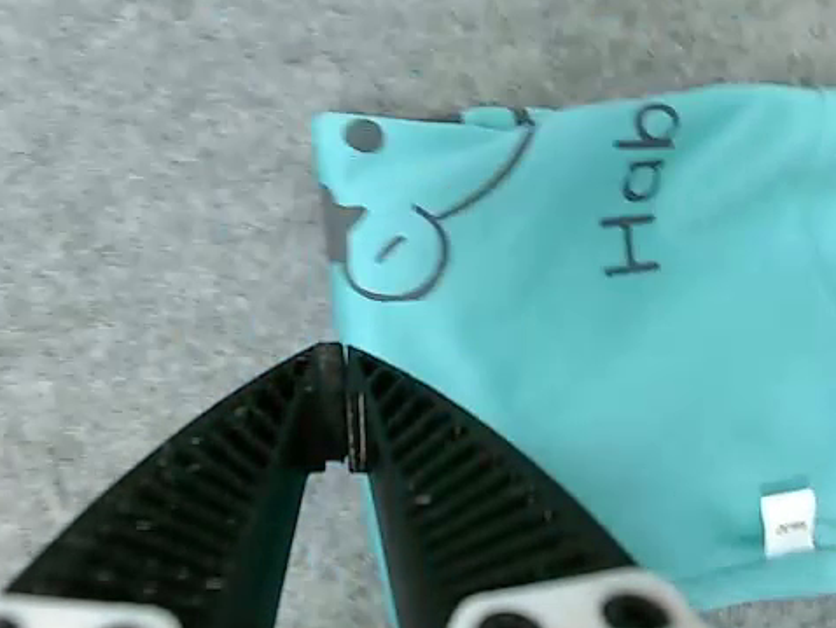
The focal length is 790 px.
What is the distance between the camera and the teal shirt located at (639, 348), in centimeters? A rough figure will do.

About 21 cm

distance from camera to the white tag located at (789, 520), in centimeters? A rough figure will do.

About 21 cm

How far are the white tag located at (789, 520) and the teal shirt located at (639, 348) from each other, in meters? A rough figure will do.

About 0.06 m

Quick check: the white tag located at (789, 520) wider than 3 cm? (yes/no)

No

